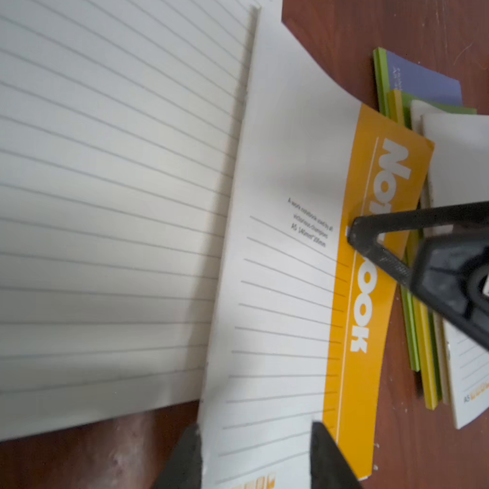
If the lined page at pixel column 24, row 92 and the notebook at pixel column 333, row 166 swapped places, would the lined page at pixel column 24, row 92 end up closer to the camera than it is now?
No.
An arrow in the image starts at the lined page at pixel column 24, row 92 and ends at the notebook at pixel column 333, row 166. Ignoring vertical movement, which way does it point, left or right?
Right.
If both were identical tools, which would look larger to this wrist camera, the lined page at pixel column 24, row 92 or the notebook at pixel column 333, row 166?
The lined page.
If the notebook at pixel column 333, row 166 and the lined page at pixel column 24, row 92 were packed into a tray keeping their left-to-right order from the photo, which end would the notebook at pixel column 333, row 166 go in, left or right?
Right.
